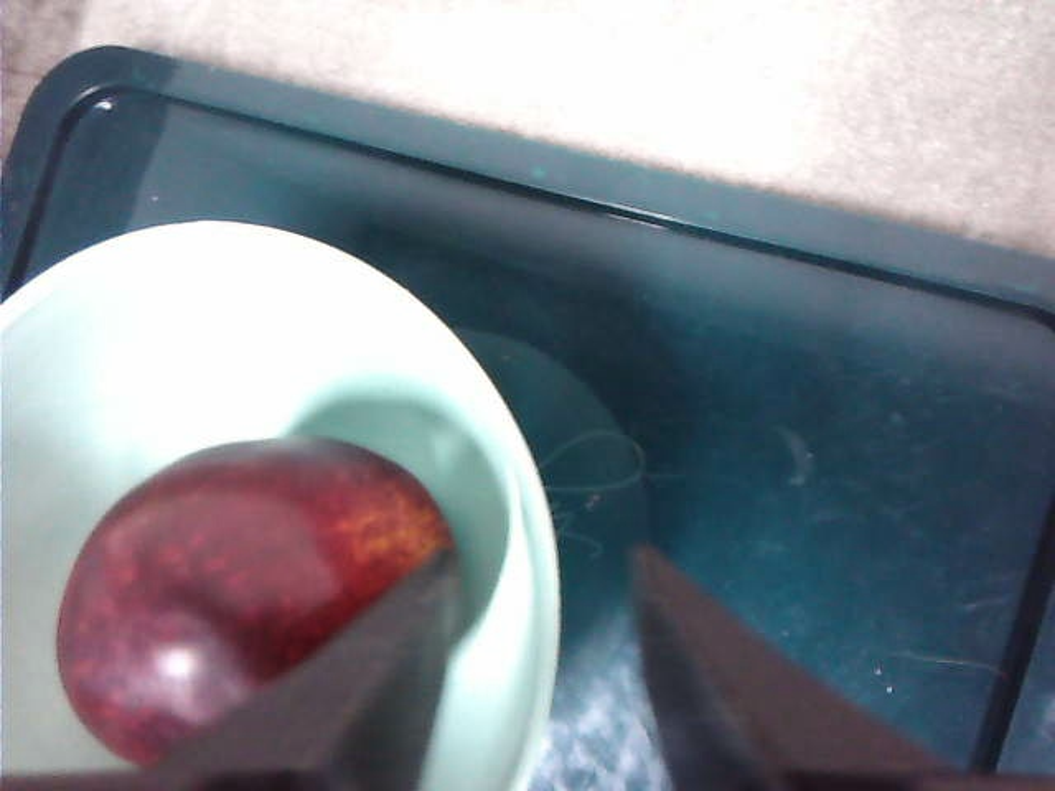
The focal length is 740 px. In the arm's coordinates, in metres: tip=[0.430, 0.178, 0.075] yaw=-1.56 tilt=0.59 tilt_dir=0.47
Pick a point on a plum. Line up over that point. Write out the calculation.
Plum: at (246, 584)
Spot straight below the gripper: (546, 571)
Gap right in the picture ~ -0.039 m
Gap up in the picture ~ -0.002 m
Picture right, in the arm's axes = (cos(yaw), sin(yaw)) = (cos(-1.56), sin(-1.56)) = (0.011, -1.000)
Picture up, in the arm's axes = (-sin(yaw), cos(yaw)) = (1.000, 0.011)
Move = gap right * picture right + gap up * picture up = -0.039 * (0.011, -1.000) + (-0.002) * (1.000, 0.011) = (-0.002, 0.039) m
Goal = tip + move = (0.430, 0.178) + (-0.002, 0.039) = (0.428, 0.217) m
Distance to move = sqrt((-0.002)**2 + 0.039**2) = 0.039 m
Lined up to begin with (within 0.02 m)? 0.039 >= 0.02, so no
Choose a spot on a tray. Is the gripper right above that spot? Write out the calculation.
Tray: at (790, 429)
Spot straight below the gripper: (546, 571)
Gap right in the picture ~ 0.040 m
Gap up in the picture ~ 0.027 m
Picture right, in the arm's axes = (cos(yaw), sin(yaw)) = (cos(-1.56), sin(-1.56)) = (0.011, -1.000)
Picture up, in the arm's axes = (-sin(yaw), cos(yaw)) = (1.000, 0.011)
Move = gap right * picture right + gap up * picture up = 0.040 * (0.011, -1.000) + 0.027 * (1.000, 0.011) = (0.027, -0.040) m
Goal = tip + move = (0.430, 0.178) + (0.027, -0.040) = (0.457, 0.138) m
Distance to move = sqrt(0.027**2 + (-0.040)**2) = 0.048 m
Lined up (within 0.02 m)? 0.048 >= 0.02, so no
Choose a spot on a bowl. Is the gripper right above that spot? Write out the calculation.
Bowl: at (134, 379)
Spot straight below the gripper: (546, 571)
Gap right in the picture ~ -0.082 m
Gap up in the picture ~ 0.034 m
Picture right, in the arm's axes = (cos(yaw), sin(yaw)) = (cos(-1.56), sin(-1.56)) = (0.011, -1.000)
Picture up, in the arm's axes = (-sin(yaw), cos(yaw)) = (1.000, 0.011)
Move = gap right * picture right + gap up * picture up = -0.082 * (0.011, -1.000) + 0.034 * (1.000, 0.011) = (0.033, 0.082) m
Goal = tip + move = (0.430, 0.178) + (0.033, 0.082) = (0.463, 0.260) m
Distance to move = sqrt(0.033**2 + 0.082**2) = 0.088 m
Lined up (within 0.02 m)? 0.088 >= 0.02, so no
